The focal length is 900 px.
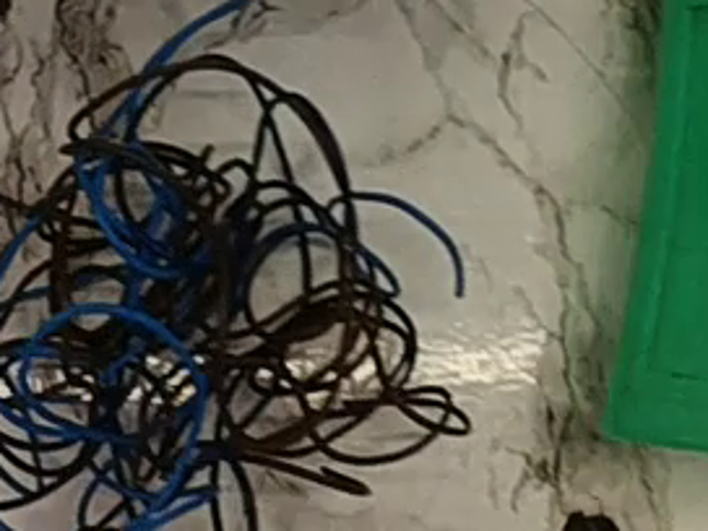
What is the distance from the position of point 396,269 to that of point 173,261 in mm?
62

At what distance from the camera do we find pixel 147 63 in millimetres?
218

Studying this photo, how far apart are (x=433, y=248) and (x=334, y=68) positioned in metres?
0.052

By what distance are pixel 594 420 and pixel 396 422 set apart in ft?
0.165

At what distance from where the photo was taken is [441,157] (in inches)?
8.88

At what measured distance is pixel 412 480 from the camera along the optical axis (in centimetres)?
21.1

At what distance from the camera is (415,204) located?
0.731 feet

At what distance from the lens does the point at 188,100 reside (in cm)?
21.9

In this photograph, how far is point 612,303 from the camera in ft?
0.739

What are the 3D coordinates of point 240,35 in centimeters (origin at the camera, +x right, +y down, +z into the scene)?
(-2.9, -5.9, 22.4)

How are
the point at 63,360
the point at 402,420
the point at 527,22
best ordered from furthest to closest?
the point at 527,22 > the point at 402,420 > the point at 63,360

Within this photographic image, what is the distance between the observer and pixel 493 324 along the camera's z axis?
22.0cm

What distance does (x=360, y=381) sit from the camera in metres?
0.213

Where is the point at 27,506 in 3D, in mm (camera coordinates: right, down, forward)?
(-76, 58, 198)

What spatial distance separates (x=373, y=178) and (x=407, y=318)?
3.8cm

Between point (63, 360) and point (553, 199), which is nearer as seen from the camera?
point (63, 360)

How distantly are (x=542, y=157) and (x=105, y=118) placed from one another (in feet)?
0.367

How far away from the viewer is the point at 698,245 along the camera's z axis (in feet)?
0.619

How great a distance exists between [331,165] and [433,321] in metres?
0.045

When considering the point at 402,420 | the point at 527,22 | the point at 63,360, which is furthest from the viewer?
the point at 527,22

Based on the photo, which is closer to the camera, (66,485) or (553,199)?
(66,485)

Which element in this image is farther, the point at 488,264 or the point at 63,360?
the point at 488,264

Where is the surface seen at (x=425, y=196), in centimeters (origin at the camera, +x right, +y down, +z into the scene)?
(1.8, -1.7, 22.3)
